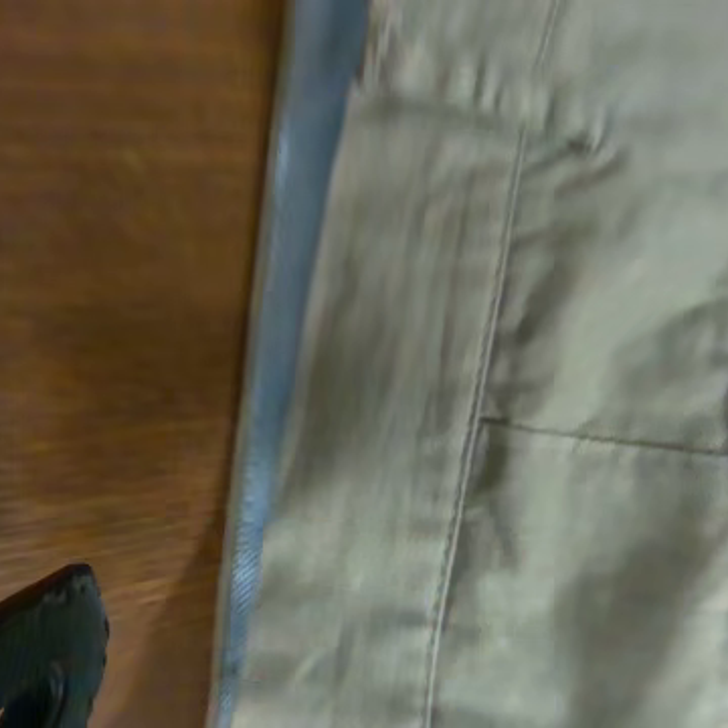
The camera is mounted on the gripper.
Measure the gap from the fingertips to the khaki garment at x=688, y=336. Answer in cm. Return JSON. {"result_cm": 10.9}
